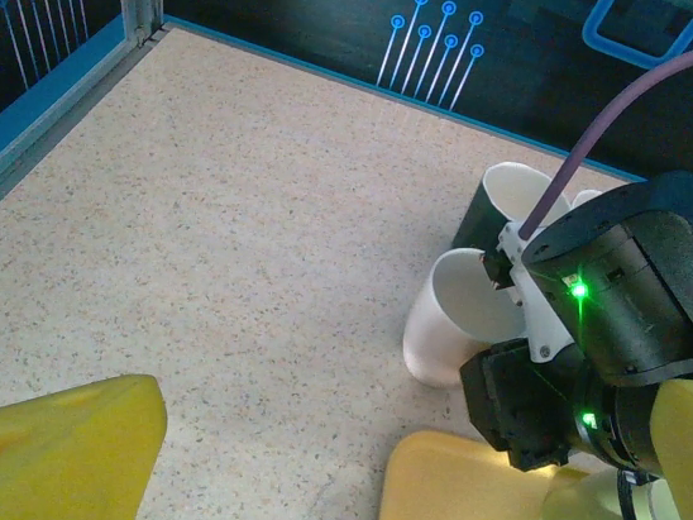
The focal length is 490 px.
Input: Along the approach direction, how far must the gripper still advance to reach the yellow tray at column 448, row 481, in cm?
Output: Around 16.5 cm to go.
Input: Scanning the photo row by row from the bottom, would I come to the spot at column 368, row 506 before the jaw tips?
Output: Yes.
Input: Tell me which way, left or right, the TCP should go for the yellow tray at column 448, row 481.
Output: It's right for the yellow tray at column 448, row 481.
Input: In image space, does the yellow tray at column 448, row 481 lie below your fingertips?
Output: Yes.
